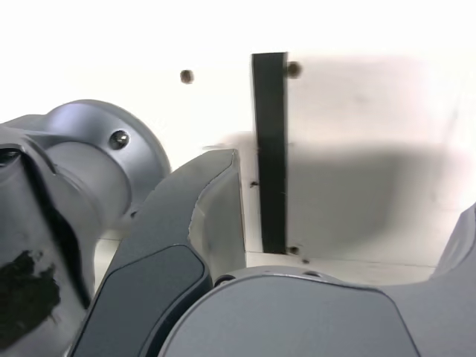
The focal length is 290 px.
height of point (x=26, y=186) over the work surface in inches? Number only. 3.6
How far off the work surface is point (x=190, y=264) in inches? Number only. 5.1
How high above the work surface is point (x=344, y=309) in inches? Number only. 5.5
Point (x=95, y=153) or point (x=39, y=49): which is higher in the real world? point (x=95, y=153)
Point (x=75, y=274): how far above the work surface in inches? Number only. 3.4
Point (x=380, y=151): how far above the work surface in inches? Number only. 0.0
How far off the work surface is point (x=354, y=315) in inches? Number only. 5.5
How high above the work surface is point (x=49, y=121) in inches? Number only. 0.7
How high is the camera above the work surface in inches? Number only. 7.0
